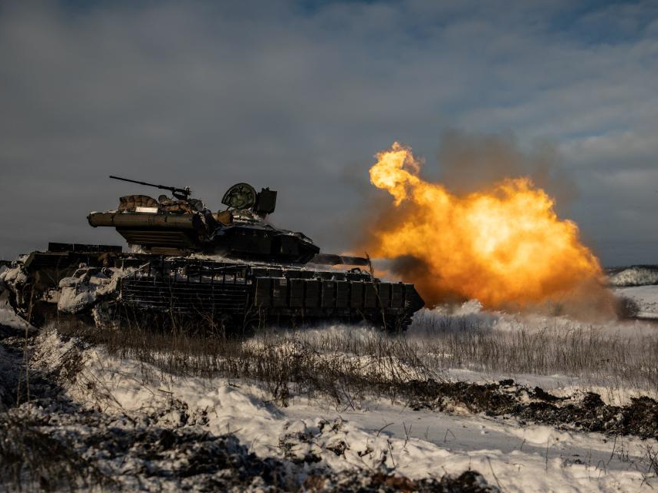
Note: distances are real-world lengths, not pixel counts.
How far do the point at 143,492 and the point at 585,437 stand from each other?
13.2 ft

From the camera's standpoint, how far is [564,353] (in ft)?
32.9

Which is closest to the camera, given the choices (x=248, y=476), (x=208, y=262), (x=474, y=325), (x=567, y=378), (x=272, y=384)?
(x=248, y=476)

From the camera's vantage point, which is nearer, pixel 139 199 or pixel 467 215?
pixel 139 199

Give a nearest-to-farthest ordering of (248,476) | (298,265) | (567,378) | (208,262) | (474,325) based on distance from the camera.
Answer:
(248,476)
(567,378)
(208,262)
(298,265)
(474,325)

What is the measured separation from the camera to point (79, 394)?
6013 millimetres

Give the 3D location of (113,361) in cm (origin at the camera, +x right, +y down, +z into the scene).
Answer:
(-268, 144, 728)

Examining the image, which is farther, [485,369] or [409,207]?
[409,207]

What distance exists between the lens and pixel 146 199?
1357cm

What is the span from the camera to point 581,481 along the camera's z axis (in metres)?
3.65

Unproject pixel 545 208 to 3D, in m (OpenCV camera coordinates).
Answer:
(8.73, -1.54, 23.26)

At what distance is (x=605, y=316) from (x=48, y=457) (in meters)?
24.3

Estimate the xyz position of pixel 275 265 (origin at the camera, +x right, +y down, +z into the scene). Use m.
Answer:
(-1.25, 0.44, 13.65)

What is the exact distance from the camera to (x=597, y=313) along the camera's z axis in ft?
78.8

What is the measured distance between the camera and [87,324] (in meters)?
11.6

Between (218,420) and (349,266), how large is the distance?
47.9 ft

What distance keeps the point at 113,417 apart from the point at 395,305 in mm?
11076

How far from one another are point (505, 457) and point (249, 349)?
6140 millimetres

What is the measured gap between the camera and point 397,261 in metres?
25.0

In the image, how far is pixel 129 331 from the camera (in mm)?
10494

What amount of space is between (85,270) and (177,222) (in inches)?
85.8

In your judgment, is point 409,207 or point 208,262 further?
point 409,207

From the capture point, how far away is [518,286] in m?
24.6
